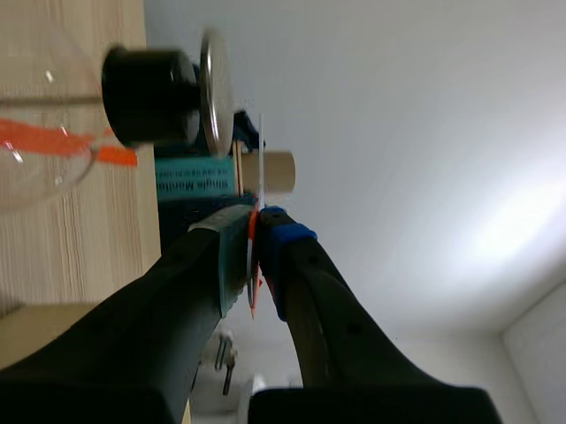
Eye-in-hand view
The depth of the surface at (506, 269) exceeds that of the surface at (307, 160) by 0.57m.
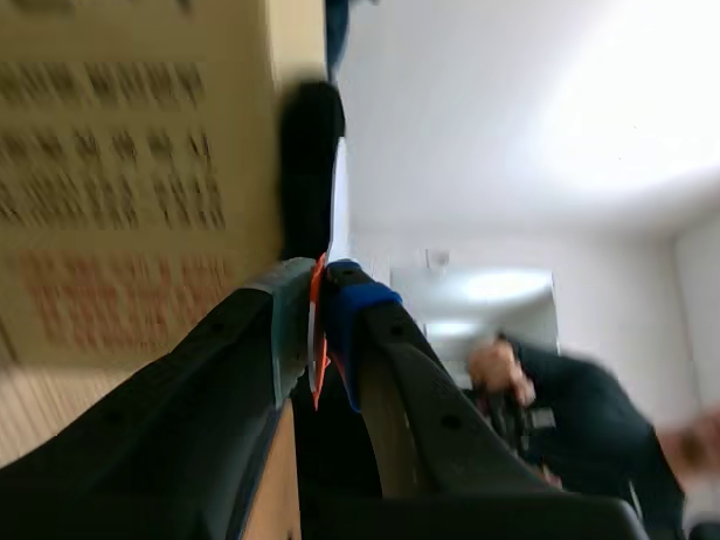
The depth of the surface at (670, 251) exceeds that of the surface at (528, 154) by 0.65m.
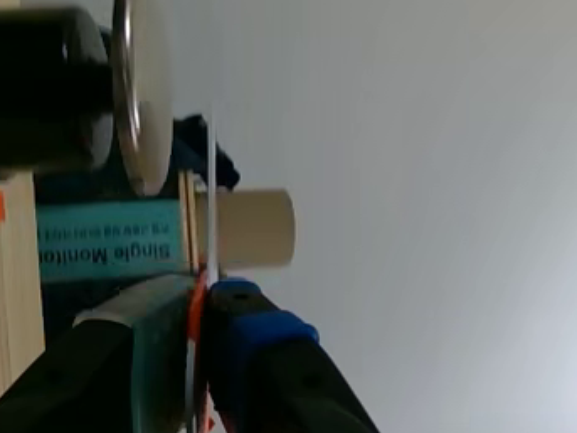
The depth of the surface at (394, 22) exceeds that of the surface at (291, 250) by 0.27m.
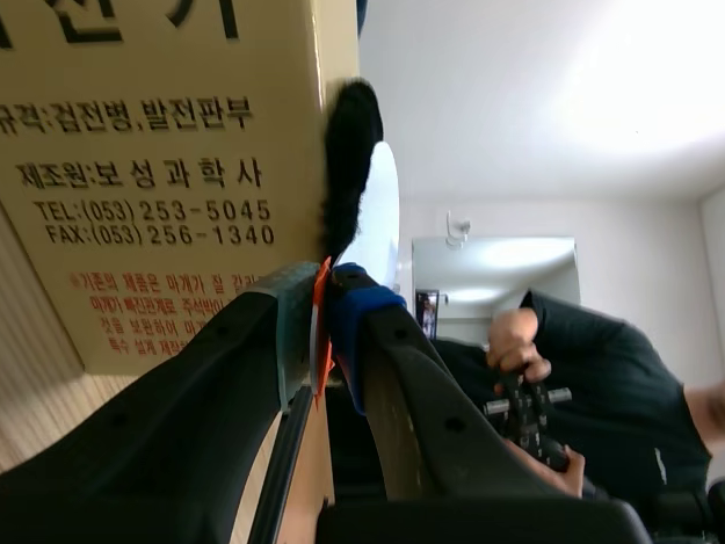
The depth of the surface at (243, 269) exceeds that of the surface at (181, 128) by 0.02m.
